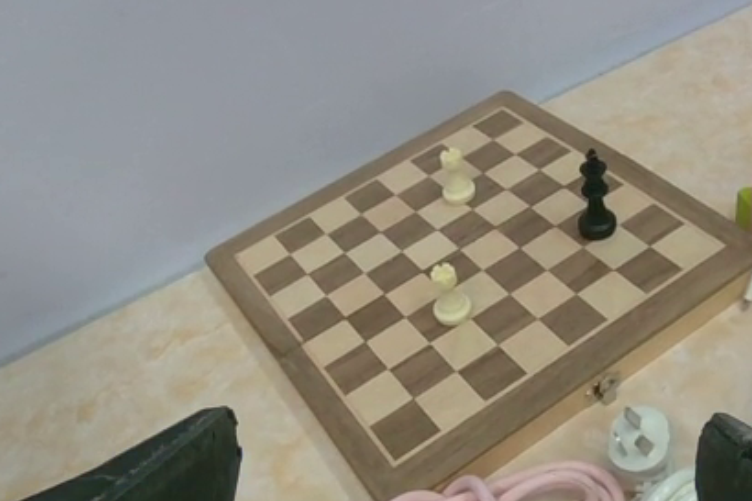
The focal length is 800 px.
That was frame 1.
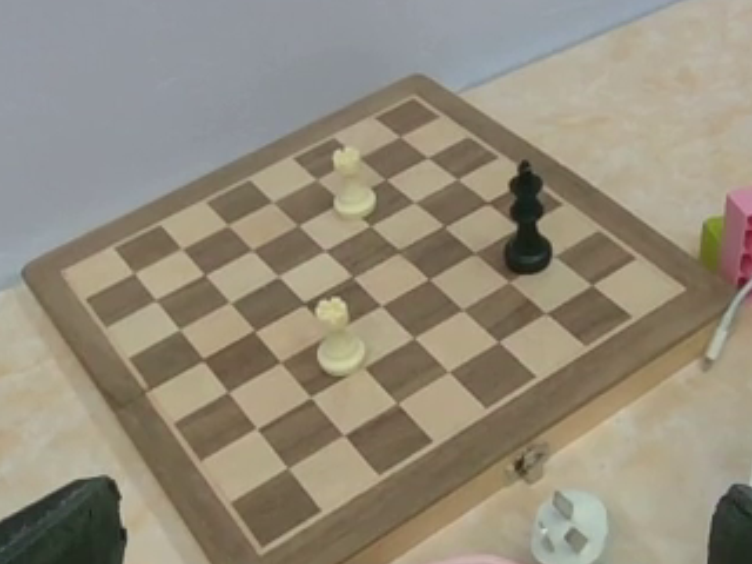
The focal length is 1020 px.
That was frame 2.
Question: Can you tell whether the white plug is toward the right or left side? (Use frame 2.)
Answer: Right

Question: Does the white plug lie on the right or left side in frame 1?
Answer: Right

